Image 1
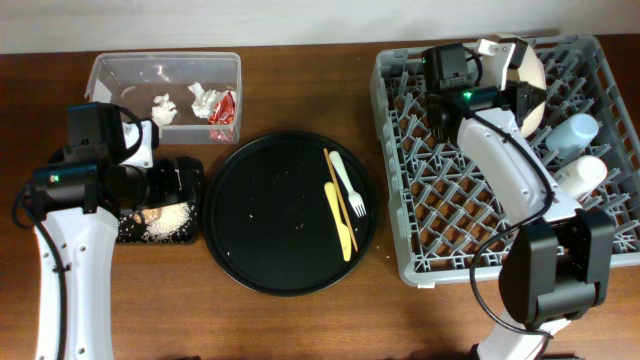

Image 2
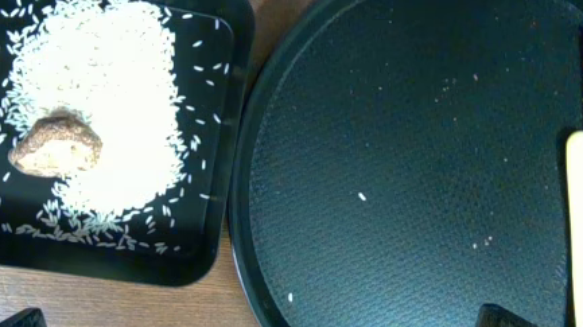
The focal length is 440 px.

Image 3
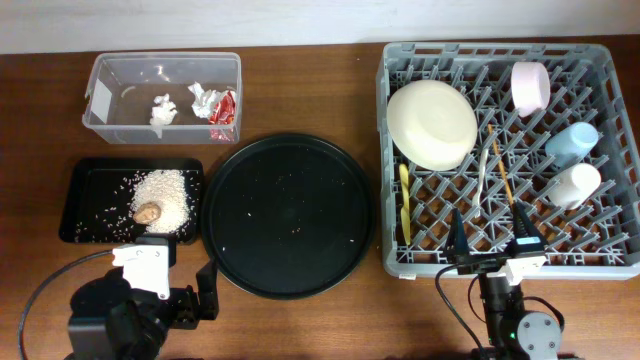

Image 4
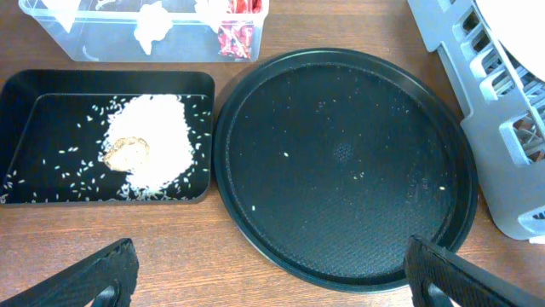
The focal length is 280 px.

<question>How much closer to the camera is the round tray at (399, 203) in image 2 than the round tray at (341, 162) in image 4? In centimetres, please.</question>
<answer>6.1 cm</answer>
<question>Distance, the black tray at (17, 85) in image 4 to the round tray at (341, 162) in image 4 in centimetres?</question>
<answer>45.2 cm</answer>
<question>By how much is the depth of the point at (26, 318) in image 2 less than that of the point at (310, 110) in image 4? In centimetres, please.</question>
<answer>34.2 cm</answer>
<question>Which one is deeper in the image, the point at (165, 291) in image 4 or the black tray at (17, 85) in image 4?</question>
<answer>the black tray at (17, 85) in image 4</answer>
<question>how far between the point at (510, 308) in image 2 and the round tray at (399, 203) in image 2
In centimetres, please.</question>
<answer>13.0 cm</answer>
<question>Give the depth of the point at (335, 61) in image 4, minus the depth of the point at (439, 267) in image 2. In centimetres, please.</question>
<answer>12.9 cm</answer>
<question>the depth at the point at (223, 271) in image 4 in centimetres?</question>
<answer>32.1 cm</answer>
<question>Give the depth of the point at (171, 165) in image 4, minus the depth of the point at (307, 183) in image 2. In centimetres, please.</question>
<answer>5.0 cm</answer>
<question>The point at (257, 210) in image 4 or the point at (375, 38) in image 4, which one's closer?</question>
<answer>the point at (257, 210) in image 4</answer>
